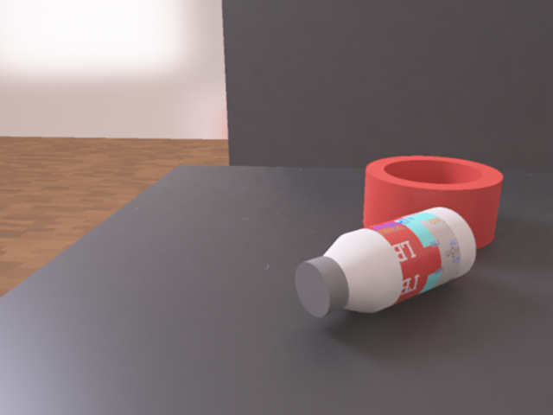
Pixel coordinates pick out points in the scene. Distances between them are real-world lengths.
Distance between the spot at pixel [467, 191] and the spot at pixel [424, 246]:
9.1 centimetres
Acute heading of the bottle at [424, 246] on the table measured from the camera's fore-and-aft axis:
57 degrees
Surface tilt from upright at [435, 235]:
49 degrees
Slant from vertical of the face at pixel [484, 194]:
0 degrees
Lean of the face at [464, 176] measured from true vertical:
0 degrees
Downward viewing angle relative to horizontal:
19 degrees
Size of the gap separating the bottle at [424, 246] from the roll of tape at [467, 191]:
2.2 centimetres
